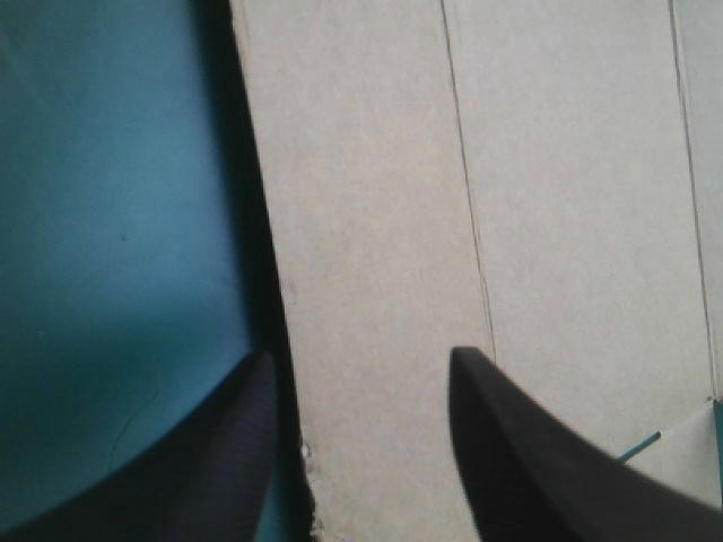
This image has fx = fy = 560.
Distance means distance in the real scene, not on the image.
Operator: I'd like to know the distance between the spot at pixel (382, 359) and the spot at pixel (560, 452).
Robot: ~124 millimetres
Operator: Which is the far one, the spot at pixel (157, 251) or the spot at pixel (382, 359)?
Robot: The spot at pixel (382, 359) is more distant.
Operator: Give the depth of the spot at pixel (72, 409) relative to the camera.
Robot: It's 147 millimetres away.
Operator: Is the spot at pixel (560, 452) more remote from the camera than the spot at pixel (138, 430)?
Robot: Nope
